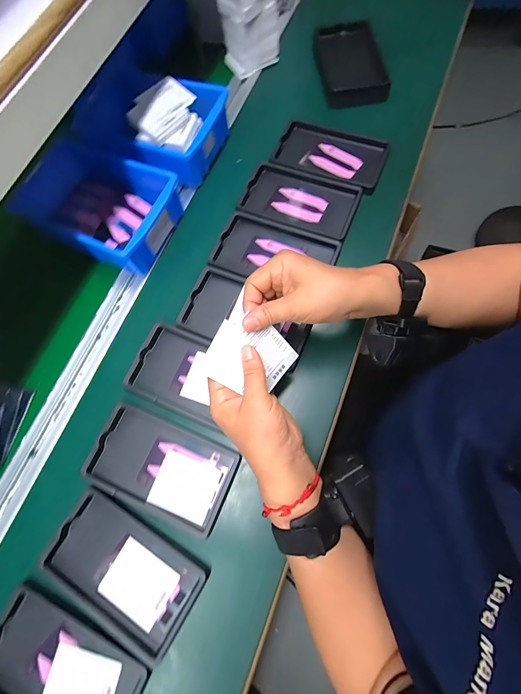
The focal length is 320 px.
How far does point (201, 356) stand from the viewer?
1.299ft

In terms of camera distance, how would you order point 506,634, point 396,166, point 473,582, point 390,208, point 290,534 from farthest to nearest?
point 390,208 → point 396,166 → point 290,534 → point 473,582 → point 506,634

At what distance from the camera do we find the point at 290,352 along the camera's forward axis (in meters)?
0.33

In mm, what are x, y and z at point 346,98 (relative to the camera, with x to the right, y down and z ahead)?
(134, -387, 495)

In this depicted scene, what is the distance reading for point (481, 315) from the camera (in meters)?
0.32

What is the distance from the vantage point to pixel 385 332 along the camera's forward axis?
0.32 metres

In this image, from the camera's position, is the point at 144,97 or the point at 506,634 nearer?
the point at 506,634

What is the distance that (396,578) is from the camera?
228 millimetres

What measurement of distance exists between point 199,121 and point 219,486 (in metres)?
0.48

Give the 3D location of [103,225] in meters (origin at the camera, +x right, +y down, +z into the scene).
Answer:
(-0.220, -0.170, 0.446)

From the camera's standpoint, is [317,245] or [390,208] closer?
[317,245]

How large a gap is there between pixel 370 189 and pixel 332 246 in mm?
106

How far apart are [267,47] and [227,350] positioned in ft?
1.70

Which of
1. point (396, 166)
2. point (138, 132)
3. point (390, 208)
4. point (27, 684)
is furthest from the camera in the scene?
point (390, 208)

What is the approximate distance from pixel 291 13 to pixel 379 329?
67.5 centimetres

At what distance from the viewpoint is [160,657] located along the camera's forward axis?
12.06 inches

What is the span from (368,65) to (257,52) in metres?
0.18

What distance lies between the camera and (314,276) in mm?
287

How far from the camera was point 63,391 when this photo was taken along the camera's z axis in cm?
40.3

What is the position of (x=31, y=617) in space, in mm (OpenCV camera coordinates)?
(-232, 274, 322)

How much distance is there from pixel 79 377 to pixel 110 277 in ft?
0.56

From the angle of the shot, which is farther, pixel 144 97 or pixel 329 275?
pixel 144 97

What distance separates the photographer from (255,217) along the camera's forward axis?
446 millimetres
